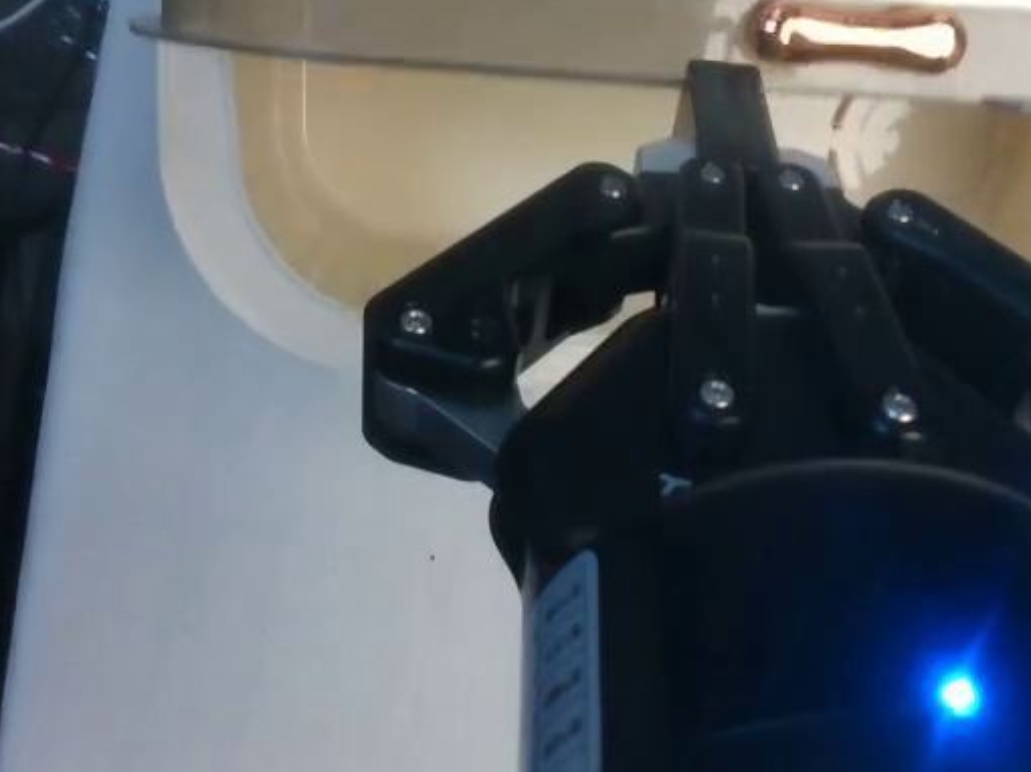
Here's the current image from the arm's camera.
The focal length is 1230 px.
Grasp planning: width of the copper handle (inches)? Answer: 0.4 in.
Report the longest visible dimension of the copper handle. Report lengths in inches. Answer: 1.8 in.
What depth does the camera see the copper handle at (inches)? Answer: 9.7 in.
